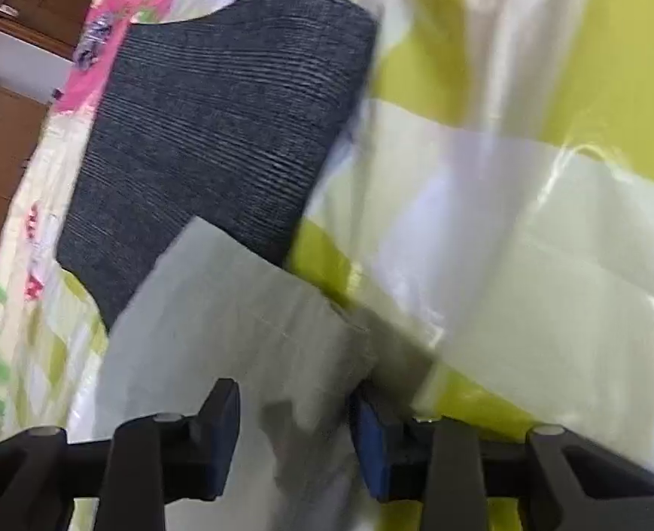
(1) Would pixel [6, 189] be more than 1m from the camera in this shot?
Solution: yep
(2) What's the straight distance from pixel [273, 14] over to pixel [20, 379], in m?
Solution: Just about 0.544m.
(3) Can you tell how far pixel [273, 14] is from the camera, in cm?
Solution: 22.7cm or so.
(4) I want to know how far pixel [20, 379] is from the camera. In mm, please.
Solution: 579mm from the camera.
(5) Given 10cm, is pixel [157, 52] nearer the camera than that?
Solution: nope
